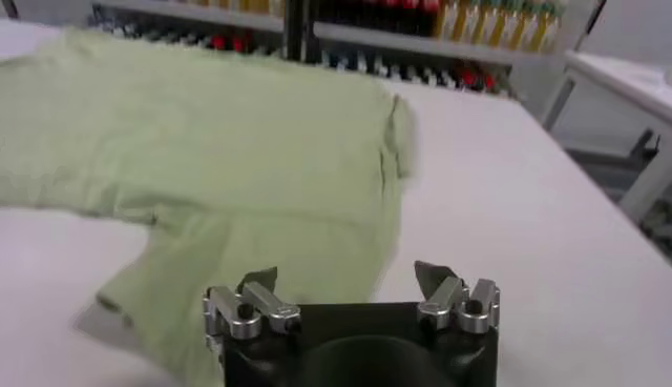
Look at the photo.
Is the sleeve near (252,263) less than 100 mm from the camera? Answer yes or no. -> No.
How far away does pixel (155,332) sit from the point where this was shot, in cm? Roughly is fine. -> Around 21 cm.
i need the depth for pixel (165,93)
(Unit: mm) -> Pixel (165,93) sits about 466 mm away.
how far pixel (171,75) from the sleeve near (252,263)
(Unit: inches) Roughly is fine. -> Close to 15 in.
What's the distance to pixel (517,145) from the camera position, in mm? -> Around 486 mm.
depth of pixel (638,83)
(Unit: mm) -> Pixel (638,83) sits about 893 mm away.
